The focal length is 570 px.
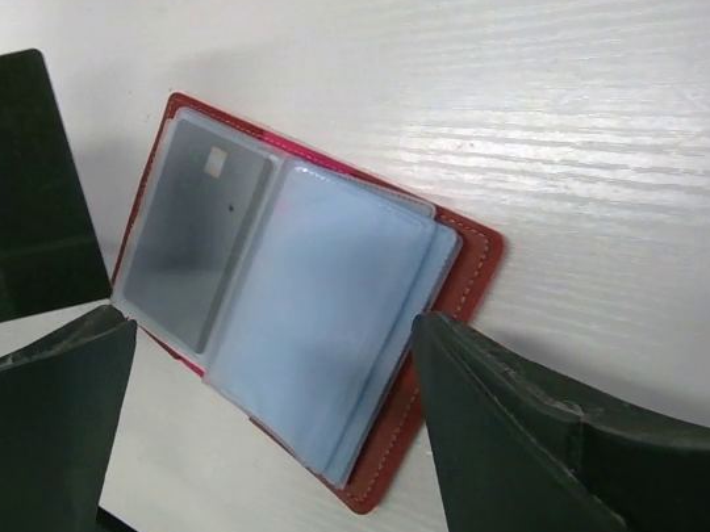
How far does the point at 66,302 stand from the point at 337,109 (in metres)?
0.118

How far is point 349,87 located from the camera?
20.4 centimetres

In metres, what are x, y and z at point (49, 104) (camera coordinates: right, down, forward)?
(-0.098, -0.052, 0.169)

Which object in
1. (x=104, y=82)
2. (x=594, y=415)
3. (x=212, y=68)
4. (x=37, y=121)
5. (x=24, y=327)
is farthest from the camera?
(x=24, y=327)

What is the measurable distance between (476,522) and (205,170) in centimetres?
17.2

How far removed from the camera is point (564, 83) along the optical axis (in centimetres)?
17.0

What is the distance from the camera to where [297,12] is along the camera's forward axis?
21.5 centimetres

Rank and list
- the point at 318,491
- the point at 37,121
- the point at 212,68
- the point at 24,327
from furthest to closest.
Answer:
the point at 24,327 > the point at 212,68 > the point at 318,491 > the point at 37,121

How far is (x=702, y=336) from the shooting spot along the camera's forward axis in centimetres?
15.4

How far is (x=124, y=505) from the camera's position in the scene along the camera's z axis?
0.263m

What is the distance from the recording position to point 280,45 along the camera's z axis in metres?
0.219

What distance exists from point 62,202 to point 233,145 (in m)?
0.072

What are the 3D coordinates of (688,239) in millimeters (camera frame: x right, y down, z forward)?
(84, -7, 155)

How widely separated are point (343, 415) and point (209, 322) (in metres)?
0.071

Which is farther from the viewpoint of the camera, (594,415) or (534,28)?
(534,28)

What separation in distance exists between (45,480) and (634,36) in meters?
0.176

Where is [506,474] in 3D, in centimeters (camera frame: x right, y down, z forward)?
(2.4, 3.3, 9.4)

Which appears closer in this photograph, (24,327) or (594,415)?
(594,415)

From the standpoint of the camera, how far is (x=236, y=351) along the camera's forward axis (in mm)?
219

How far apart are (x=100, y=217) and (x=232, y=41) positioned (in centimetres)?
11.2

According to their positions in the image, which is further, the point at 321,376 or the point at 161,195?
the point at 161,195

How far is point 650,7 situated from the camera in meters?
0.160

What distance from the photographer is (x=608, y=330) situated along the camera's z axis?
164 millimetres
